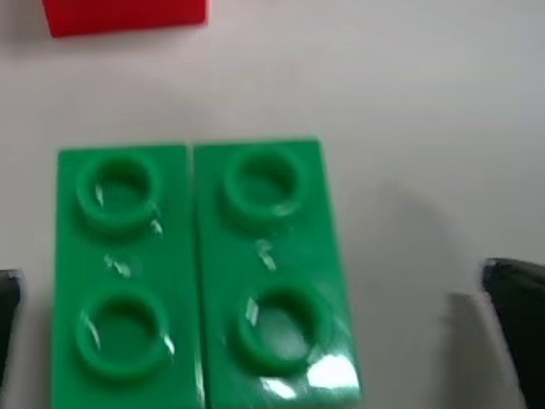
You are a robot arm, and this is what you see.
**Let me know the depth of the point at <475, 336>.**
Roughly 0.108 meters.

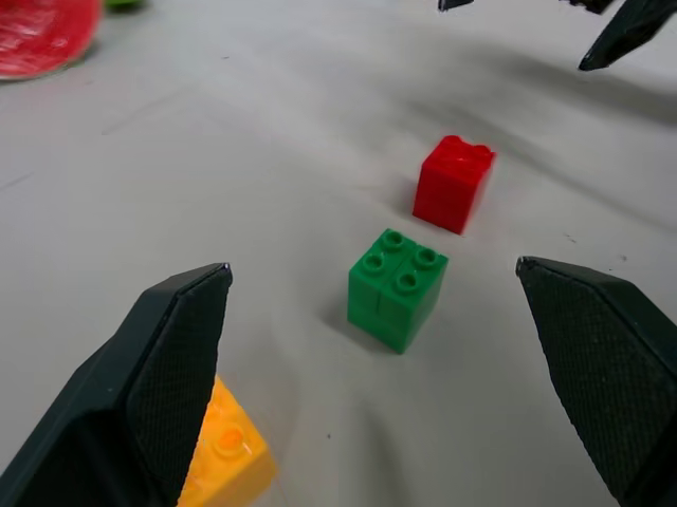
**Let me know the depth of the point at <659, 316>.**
Roughly 0.067 meters.

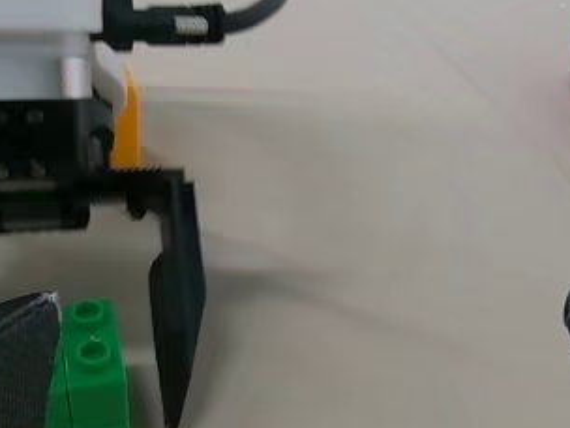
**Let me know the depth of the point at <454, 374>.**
Roughly 0.247 meters.

